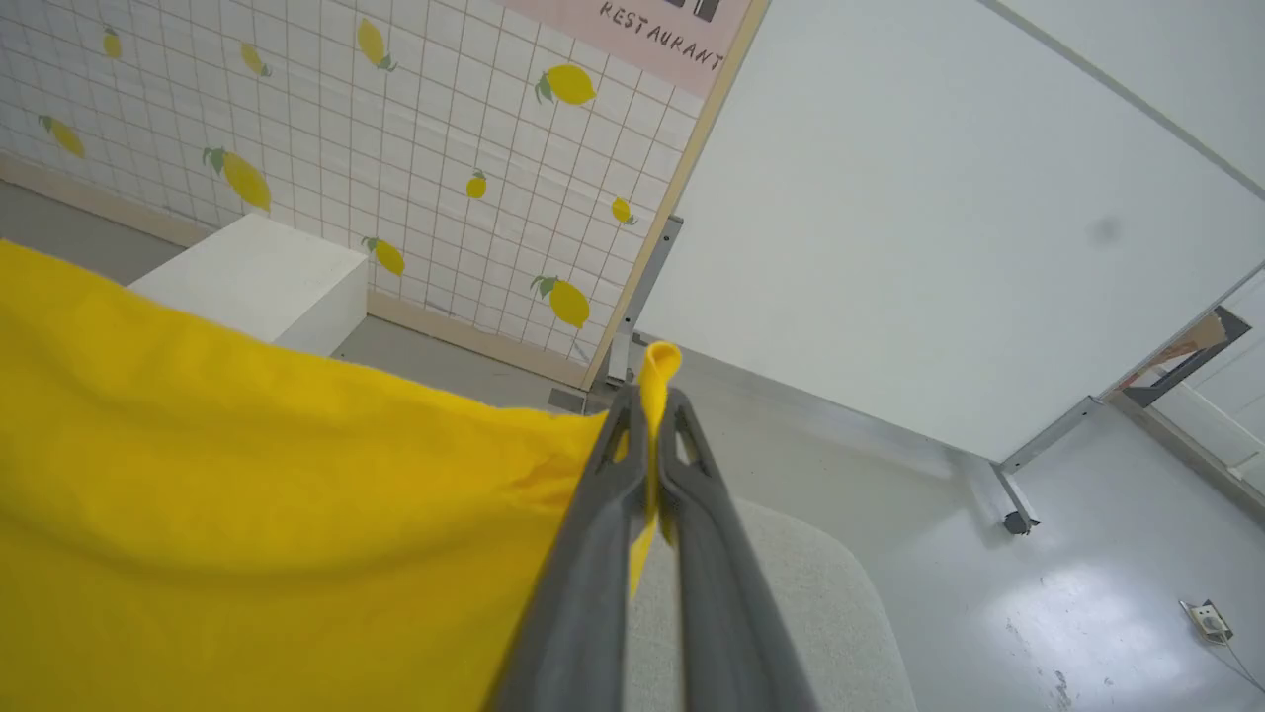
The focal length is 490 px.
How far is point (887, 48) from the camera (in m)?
0.785
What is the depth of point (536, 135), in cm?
74.7
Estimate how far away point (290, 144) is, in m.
0.787
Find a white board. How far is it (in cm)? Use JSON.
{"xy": [964, 235], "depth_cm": 96.4}
